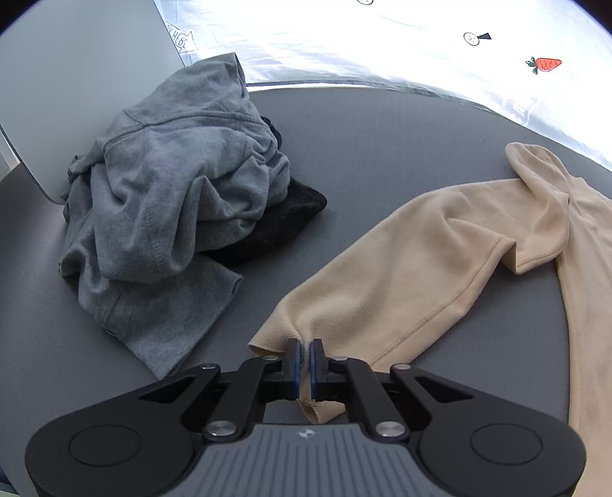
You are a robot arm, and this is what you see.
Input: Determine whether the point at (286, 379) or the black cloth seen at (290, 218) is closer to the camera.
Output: the point at (286, 379)
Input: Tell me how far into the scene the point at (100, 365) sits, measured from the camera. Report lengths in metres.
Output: 0.180 metres
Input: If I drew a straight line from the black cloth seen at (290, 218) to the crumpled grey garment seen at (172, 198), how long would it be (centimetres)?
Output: 9.6 centimetres
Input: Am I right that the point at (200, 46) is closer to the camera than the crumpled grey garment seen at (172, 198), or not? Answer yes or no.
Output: no
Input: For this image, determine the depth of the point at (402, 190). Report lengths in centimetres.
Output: 26.6 centimetres
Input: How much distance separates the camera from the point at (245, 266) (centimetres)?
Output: 22.3 centimetres
